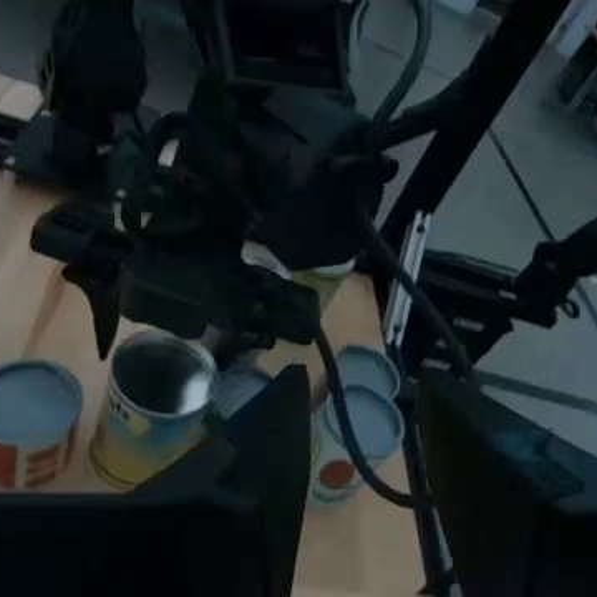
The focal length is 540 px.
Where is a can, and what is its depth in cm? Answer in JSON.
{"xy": [163, 370], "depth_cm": 34.7}
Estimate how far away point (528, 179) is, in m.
3.567
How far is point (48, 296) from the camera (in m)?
0.463
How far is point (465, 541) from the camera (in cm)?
8.2
